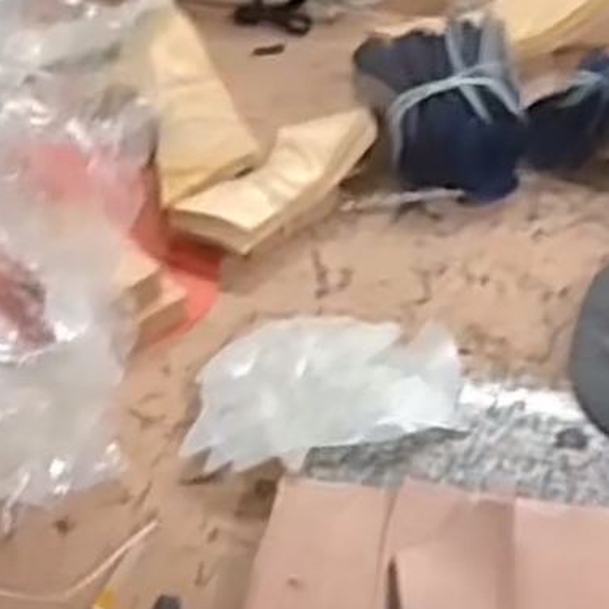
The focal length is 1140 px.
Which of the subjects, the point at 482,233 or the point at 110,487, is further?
the point at 482,233

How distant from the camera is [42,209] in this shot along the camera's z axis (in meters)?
0.593

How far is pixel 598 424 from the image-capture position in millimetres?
600

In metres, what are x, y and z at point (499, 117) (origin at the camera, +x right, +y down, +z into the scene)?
(0.127, -0.122, 0.738)

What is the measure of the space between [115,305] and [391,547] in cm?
19.5

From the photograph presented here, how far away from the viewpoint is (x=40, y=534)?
0.593 metres

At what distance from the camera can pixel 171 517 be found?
1.963ft

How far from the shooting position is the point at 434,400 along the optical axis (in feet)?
2.018

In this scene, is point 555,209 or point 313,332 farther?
point 555,209

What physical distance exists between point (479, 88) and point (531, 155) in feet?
0.194

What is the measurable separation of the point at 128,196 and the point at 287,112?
0.305m

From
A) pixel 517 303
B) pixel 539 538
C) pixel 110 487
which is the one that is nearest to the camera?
pixel 539 538

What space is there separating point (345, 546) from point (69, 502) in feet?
0.488

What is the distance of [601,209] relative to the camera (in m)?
0.747

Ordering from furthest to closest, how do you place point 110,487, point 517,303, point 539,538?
point 517,303, point 110,487, point 539,538

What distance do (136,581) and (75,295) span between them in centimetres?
14.8

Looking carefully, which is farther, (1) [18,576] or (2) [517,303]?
(2) [517,303]

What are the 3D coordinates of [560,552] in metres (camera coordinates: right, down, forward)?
(0.118, 0.114, 0.538)

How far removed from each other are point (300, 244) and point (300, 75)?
0.193 metres

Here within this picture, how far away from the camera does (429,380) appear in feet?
2.053

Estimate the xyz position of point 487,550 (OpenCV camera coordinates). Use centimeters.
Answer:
(8.5, 11.4, 54.1)

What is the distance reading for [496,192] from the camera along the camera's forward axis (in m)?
0.751

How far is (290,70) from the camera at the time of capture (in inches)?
34.43
